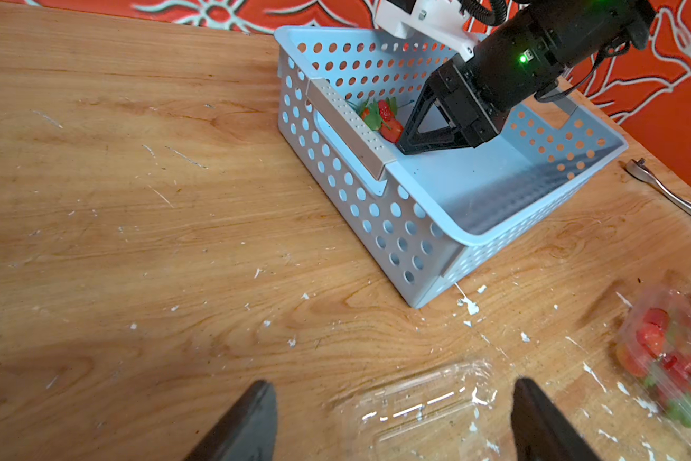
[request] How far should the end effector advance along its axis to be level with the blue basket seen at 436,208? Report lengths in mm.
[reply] 105 mm
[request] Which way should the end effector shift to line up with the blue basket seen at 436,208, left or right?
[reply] Right
